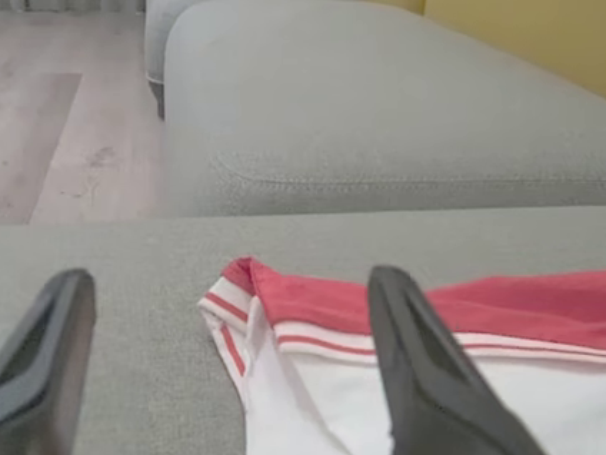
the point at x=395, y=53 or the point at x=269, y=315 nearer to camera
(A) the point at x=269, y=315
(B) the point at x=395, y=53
A
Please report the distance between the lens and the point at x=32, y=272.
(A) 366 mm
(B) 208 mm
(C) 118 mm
A
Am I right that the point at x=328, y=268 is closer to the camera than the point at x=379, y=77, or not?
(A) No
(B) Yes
B
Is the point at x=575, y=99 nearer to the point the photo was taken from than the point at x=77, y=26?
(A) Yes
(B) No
A
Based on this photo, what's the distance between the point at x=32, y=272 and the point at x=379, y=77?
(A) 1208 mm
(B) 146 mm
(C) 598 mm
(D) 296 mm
C
